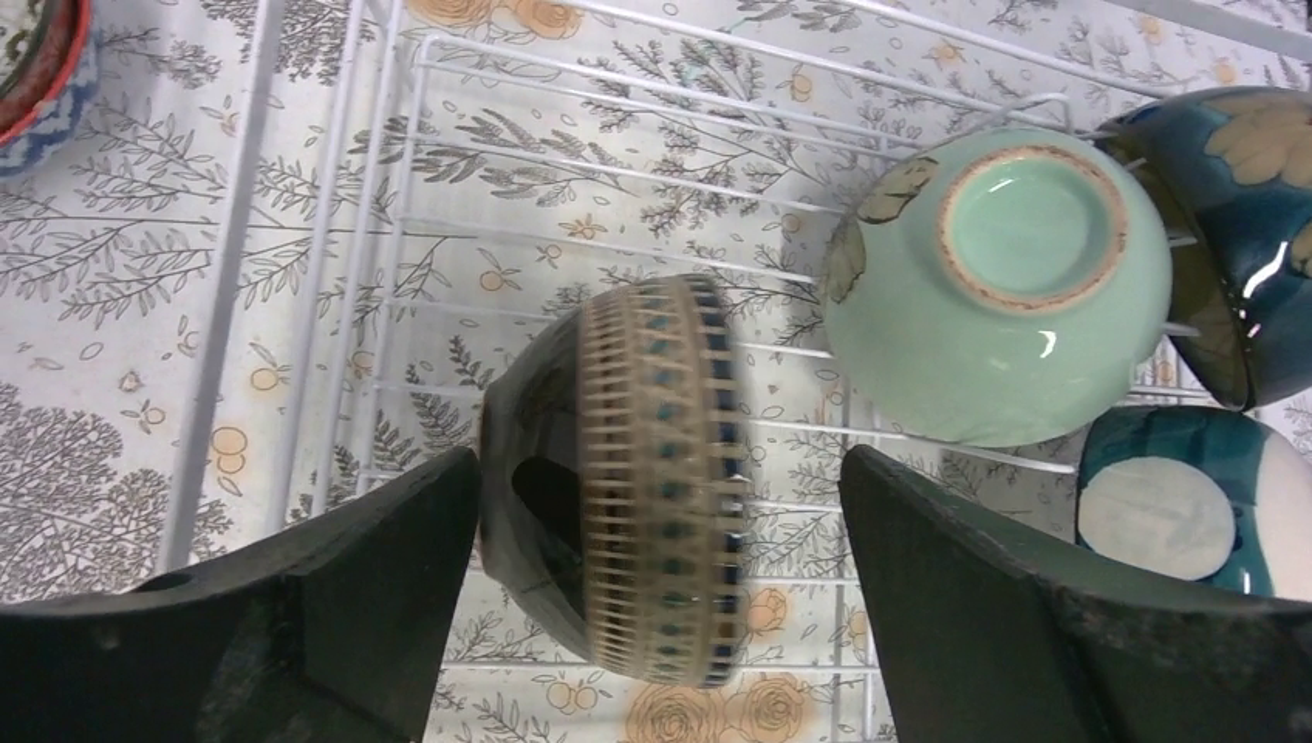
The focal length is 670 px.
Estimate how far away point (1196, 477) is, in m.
0.21
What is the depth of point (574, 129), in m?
0.28
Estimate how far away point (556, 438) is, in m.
0.13
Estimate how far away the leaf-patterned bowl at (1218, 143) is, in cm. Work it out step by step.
True size ~ 10.0 cm
Opposite edges: (1206, 90), (1206, 386)
Size in the image = 386 - 90 = 296 px
Depth = focal length * true size / size in the image = 670 * 10.0 / 296 = 22.6 cm
